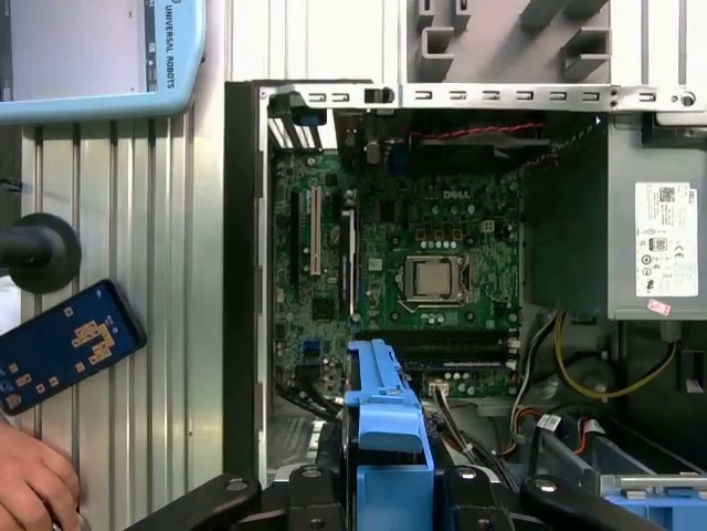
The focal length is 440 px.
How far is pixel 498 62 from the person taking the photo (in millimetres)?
444

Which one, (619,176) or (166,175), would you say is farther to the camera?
(166,175)

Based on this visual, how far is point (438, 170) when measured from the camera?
1.272ft

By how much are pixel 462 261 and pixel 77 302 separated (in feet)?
1.285

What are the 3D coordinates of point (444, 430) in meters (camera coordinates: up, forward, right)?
(-0.143, 0.389, 0.081)

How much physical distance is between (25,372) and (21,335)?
0.124 ft

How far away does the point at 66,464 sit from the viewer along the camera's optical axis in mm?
448

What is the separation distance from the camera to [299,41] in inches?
17.77

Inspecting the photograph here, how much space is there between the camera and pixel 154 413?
0.454 m

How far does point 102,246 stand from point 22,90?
16.9cm

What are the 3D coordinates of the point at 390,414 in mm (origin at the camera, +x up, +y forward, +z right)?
(-41, 126, 11)

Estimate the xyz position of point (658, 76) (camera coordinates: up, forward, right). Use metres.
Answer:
(0.202, 0.451, 0.319)

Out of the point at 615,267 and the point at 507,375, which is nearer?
the point at 615,267

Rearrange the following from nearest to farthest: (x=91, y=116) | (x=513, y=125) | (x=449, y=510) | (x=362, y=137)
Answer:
(x=449, y=510)
(x=513, y=125)
(x=362, y=137)
(x=91, y=116)

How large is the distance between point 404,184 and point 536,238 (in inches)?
5.43

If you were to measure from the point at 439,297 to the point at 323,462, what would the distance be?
0.325 meters

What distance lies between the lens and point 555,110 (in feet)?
0.929

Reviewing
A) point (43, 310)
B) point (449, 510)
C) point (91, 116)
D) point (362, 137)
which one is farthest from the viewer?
point (43, 310)

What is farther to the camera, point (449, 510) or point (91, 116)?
point (91, 116)

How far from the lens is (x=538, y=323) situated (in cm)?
44.6

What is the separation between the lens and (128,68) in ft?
1.390

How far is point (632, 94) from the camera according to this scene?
28.3cm

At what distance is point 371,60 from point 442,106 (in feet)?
0.680
